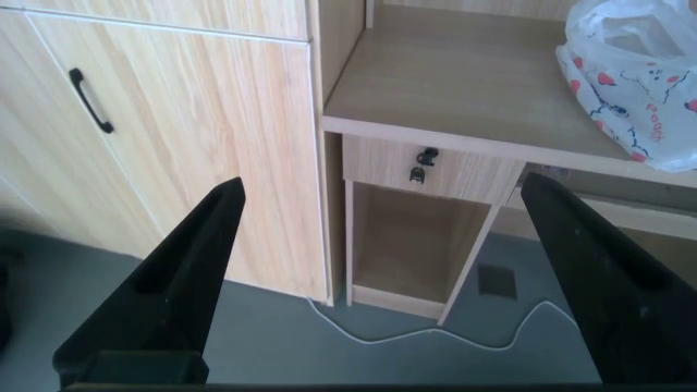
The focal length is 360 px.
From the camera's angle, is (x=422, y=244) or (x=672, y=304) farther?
(x=422, y=244)

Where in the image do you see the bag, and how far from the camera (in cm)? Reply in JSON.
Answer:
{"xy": [632, 76], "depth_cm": 49.6}

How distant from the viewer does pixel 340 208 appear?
812 millimetres

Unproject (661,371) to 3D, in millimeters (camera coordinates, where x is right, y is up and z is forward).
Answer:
(63, -34, 73)

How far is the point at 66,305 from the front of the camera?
1.034 m

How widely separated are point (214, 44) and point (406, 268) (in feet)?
2.464

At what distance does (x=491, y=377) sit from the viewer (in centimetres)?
96.2

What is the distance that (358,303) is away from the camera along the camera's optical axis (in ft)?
3.512

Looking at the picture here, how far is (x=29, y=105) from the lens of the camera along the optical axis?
0.690 m

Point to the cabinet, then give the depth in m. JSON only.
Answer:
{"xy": [163, 131], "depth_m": 0.655}

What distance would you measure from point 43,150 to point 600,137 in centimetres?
107.3

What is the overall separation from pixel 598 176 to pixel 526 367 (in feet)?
2.093

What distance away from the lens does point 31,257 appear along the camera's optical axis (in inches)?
43.89

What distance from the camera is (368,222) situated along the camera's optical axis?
3.504ft

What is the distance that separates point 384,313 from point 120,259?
2.745 feet

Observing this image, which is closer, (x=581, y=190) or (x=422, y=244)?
(x=581, y=190)

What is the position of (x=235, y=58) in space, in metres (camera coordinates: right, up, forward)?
(-0.160, 0.205, 0.516)

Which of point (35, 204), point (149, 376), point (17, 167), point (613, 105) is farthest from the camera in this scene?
point (35, 204)

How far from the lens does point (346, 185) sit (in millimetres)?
690
